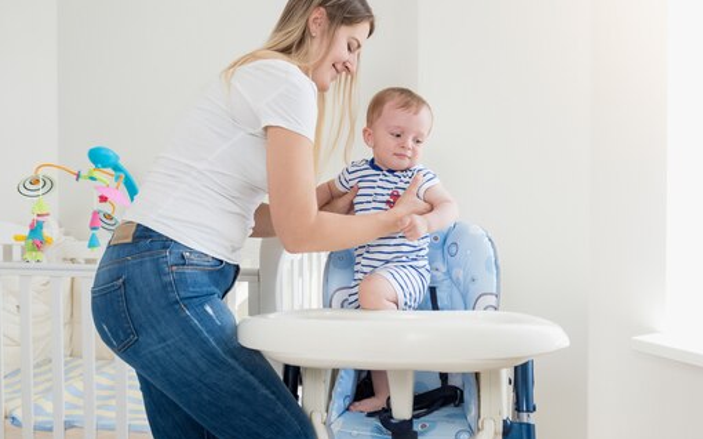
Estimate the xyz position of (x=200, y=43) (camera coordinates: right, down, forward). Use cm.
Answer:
(-63, -73, 300)

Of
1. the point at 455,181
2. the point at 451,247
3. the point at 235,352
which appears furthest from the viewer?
the point at 455,181

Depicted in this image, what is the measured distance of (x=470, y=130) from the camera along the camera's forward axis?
2.02 meters

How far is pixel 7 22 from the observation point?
312 cm

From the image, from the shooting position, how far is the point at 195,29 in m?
3.01

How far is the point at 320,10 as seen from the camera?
3.65 ft

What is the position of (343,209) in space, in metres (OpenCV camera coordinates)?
(-0.01, -0.02, 1.38)

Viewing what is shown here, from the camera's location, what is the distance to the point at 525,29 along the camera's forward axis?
191 centimetres

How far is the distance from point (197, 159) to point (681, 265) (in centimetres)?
98

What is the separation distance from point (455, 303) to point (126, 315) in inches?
24.9

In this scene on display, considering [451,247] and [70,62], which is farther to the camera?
[70,62]

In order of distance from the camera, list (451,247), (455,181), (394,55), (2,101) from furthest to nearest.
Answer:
1. (2,101)
2. (394,55)
3. (455,181)
4. (451,247)

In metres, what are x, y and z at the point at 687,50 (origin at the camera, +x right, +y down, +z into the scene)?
(0.67, -0.34, 1.42)

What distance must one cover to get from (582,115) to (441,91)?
43 centimetres

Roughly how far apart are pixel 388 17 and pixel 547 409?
1.48m

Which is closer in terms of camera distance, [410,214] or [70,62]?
[410,214]

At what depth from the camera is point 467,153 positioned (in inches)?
79.5

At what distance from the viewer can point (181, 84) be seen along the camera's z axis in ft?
9.96

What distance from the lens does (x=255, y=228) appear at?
132cm

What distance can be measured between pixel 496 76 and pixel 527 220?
15.9 inches

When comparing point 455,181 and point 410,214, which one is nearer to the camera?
point 410,214

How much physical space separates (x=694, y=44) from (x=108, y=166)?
2153 mm

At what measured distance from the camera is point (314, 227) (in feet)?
3.35
